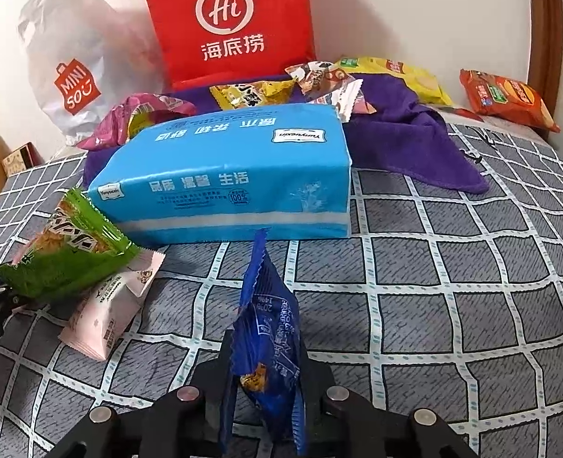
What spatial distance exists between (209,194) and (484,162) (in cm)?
24.1

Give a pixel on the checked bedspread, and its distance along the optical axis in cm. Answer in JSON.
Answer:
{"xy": [445, 322], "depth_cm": 11.8}

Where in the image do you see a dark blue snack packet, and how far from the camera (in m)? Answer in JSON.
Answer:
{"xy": [267, 335], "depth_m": 0.082}

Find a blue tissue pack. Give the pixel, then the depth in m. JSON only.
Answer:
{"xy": [231, 177], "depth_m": 0.139}

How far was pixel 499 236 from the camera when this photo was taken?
151mm

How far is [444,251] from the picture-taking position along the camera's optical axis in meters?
0.151

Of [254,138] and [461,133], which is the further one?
[461,133]

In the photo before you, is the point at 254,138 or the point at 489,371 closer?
the point at 489,371

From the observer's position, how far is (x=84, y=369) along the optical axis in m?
0.110

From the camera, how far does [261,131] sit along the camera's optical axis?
152 millimetres

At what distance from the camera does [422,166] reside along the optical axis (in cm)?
20.1

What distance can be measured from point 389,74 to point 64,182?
44.3 centimetres

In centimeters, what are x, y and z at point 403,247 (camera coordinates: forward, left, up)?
(15.5, -7.0, -0.9)

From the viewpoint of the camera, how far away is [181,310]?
0.137 metres

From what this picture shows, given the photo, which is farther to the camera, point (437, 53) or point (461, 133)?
point (437, 53)

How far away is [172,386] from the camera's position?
10.5cm

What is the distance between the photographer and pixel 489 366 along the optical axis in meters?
0.095

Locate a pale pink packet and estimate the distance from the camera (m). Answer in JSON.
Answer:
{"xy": [114, 307], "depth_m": 0.126}

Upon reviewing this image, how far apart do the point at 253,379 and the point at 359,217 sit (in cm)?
13.1

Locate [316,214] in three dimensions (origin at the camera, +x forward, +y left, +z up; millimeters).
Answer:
(151, -18, 8)

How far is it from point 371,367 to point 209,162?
0.122m
